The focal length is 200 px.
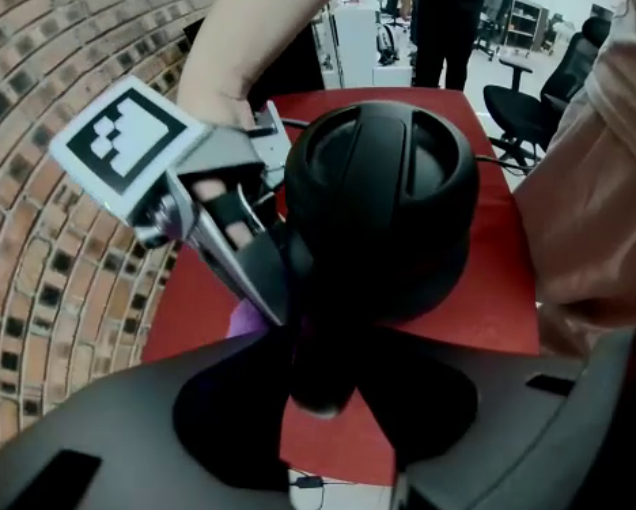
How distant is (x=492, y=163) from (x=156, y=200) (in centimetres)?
48.9

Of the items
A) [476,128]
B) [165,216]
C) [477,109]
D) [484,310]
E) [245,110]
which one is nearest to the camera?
[165,216]

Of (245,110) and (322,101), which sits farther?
(322,101)

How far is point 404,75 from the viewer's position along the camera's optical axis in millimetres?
1199

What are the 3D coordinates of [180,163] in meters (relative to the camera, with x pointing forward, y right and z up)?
(0.085, -0.071, 0.044)

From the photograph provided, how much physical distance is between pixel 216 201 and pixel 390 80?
75.63 inches

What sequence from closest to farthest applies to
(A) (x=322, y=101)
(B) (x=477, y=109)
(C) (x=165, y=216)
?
1. (C) (x=165, y=216)
2. (A) (x=322, y=101)
3. (B) (x=477, y=109)

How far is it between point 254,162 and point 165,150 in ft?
0.172

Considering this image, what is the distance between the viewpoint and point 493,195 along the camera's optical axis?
27.2cm

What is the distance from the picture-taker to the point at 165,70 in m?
0.359

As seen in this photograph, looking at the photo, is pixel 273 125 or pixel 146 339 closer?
pixel 273 125

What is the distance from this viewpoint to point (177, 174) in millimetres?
85

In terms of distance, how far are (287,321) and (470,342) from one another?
9.42 inches

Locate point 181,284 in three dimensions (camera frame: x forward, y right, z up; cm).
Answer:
(32.8, -24.0, -6.0)

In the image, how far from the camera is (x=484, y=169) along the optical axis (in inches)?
11.49

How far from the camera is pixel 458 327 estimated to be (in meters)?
0.229

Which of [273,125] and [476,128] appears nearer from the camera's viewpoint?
[273,125]

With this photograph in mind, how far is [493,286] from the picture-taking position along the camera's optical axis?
0.232 meters

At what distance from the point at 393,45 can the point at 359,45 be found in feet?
3.794

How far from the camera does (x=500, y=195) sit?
0.883 feet

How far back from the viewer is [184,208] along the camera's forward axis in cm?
9.2

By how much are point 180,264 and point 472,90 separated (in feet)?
8.181

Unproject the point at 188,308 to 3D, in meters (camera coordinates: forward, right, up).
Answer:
(0.309, -0.213, -0.094)
